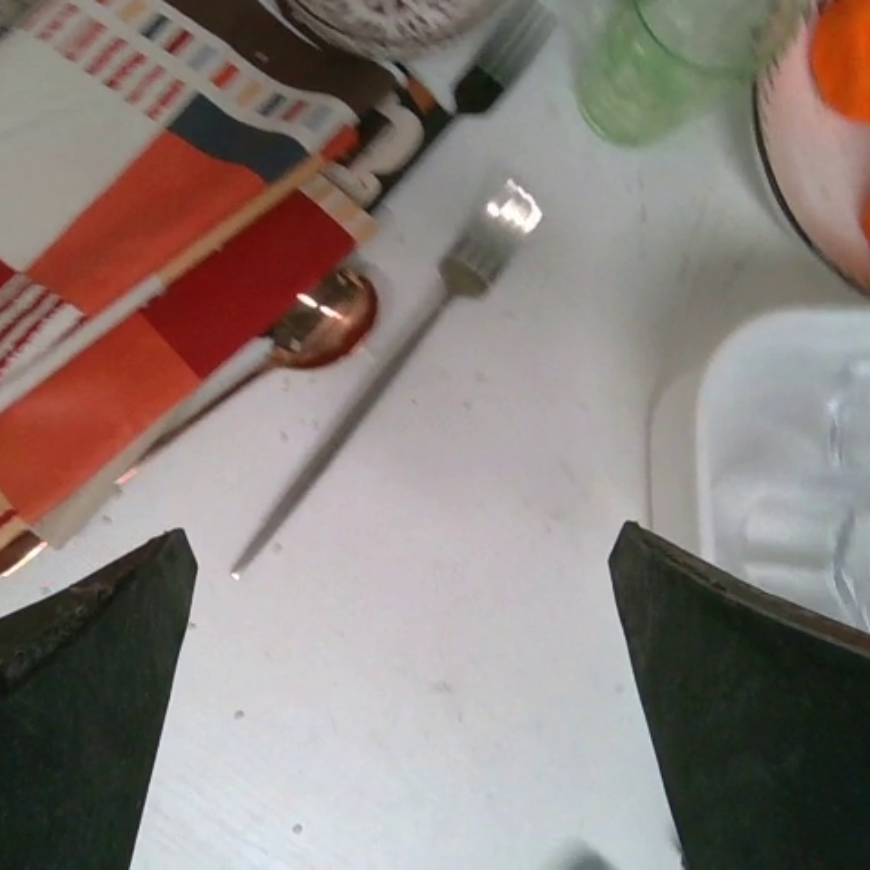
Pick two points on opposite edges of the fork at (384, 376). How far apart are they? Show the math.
Actual size ≈ 23.4 cm
Endpoints: (232, 577), (526, 190)
Apparent size = √((526 - 232)² + (577 - 190)²) = 486 px
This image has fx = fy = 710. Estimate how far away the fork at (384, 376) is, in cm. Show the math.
Depth = focal length · actual size / apparent size = 710 · 23.4 / 486 = 34.2 cm
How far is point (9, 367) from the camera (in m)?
0.28
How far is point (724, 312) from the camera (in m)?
0.36
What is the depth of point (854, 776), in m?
0.07
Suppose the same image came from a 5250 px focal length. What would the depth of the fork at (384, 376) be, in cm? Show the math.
Depth = focal length · actual size / apparent size = 5250 · 23.4 / 486 = 252.8 cm
